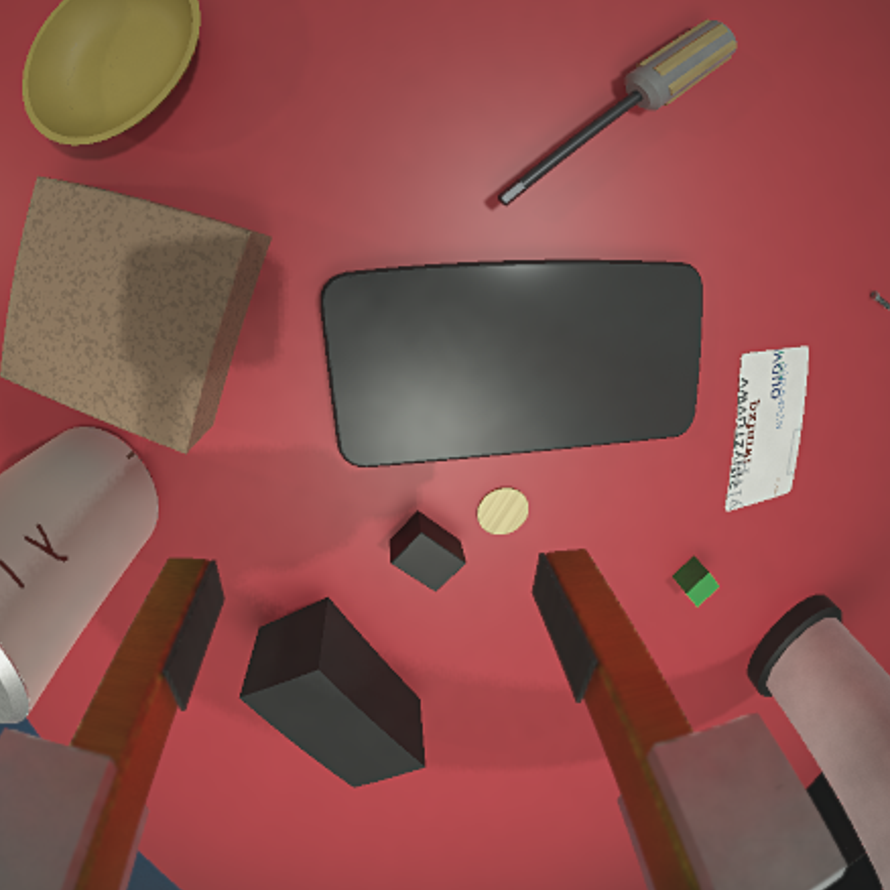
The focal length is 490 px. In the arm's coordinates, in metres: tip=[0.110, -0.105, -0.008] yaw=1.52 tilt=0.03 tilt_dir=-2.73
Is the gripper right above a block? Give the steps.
Block: pixel (427, 551)
Where the gripper would land: (378, 448)
Error right in the picture ≈ 0.020 m
Error up in the picture ≈ -0.042 m
Picture right, in the arm's axes = (cos(yaw), sin(yaw)) = (cos(1.52), sin(1.52)) = (0.051, 0.999)
Picture up, in the arm's axes = (-sin(yaw), cos(yaw)) = (-0.999, 0.051)
Move = error right × picture right + error up × picture up = 0.020 × (0.051, 0.999) + (-0.042) × (-0.999, 0.051) = (0.043, 0.018) m
Target = tip + move = (0.110, -0.105) + (0.043, 0.018) = (0.153, -0.087) m
Length of the move = √(0.043² + 0.018²) = 0.047 m
Lined up (within 0.02 m)? 0.047 ≥ 0.02, so no
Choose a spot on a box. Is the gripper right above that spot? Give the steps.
Box: pixel (129, 307)
Where the gripper would land: (378, 448)
Error right in the picture ≈ -0.083 m
Error up in the picture ≈ 0.063 m
Picture right, in the arm's axes = (cos(yaw), sin(yaw)) = (cos(1.52), sin(1.52)) = (0.051, 0.999)
Picture up, in the arm's axes = (-sin(yaw), cos(yaw)) = (-0.999, 0.051)
Move = error right × picture right + error up × picture up = -0.083 × (0.051, 0.999) + 0.063 × (-0.999, 0.051) = (-0.067, -0.080) m
Target = tip + move = (0.110, -0.105) + (-0.067, -0.080) = (0.043, -0.185) m
Length of the move = √((-0.067)² + (-0.080)²) = 0.104 m
Lined up (within 0.02 m)? 0.104 ≥ 0.02, so no
